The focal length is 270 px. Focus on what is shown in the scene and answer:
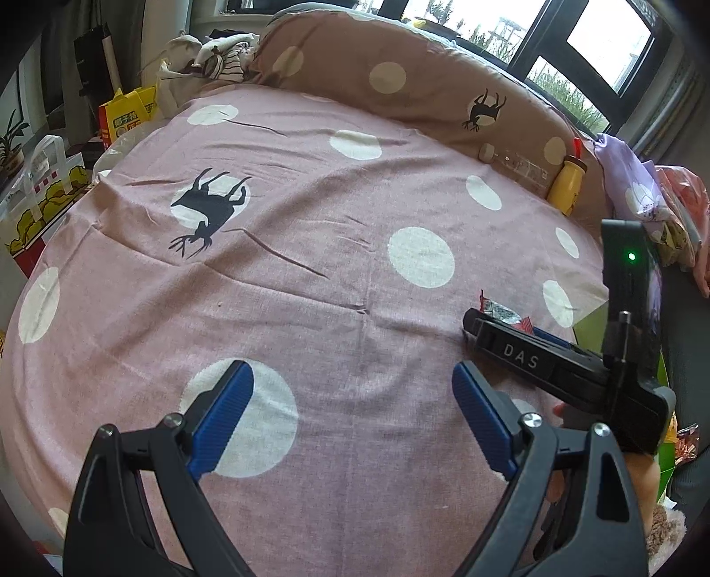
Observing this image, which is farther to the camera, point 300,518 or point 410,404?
point 410,404

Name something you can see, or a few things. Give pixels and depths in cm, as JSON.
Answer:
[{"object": "crumpled red-and-silver foil snack packet", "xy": [499, 309], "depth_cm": 21.5}, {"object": "pink polka-dot bedspread", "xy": [275, 284], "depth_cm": 18.0}]

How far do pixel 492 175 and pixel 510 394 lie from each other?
370 millimetres

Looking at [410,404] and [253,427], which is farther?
[410,404]

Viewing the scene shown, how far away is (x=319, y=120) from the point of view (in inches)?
12.55

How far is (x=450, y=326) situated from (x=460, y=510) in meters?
0.14

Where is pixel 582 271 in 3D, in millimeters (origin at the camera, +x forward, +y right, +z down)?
(339, 381, -33)

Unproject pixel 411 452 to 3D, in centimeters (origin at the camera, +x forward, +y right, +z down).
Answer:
(14.3, 3.4, 9.9)

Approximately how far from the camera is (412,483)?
0.431 ft

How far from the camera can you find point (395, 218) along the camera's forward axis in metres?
0.25

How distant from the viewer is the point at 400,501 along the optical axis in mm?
123

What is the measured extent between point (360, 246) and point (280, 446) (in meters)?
0.16

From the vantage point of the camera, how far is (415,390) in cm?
16.8

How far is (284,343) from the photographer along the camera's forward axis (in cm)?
16.1

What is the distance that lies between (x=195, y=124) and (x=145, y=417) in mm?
320

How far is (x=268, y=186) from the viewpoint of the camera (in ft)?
0.74

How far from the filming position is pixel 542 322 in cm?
24.2

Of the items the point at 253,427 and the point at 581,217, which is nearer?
the point at 253,427
